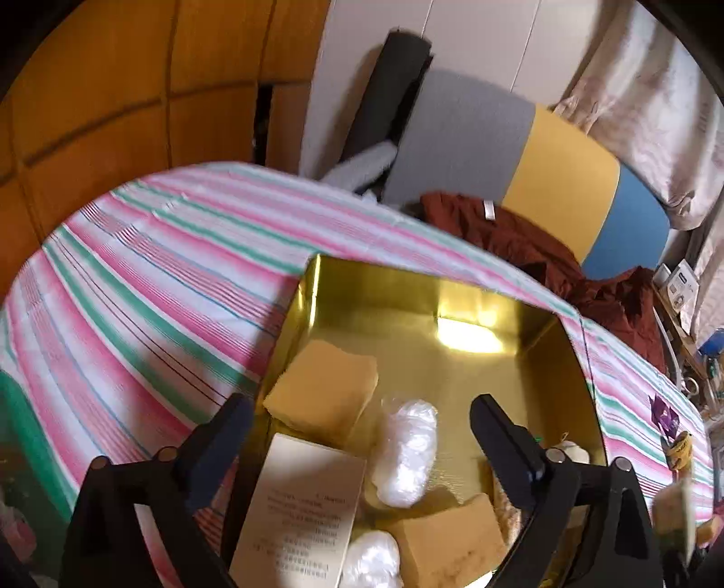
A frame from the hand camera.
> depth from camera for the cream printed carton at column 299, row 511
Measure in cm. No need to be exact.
11
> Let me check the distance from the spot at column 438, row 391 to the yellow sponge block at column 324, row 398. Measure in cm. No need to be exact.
11
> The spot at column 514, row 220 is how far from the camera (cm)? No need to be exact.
74
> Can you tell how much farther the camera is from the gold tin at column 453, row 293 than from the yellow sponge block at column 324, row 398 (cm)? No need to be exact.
9
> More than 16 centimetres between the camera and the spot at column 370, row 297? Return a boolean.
True
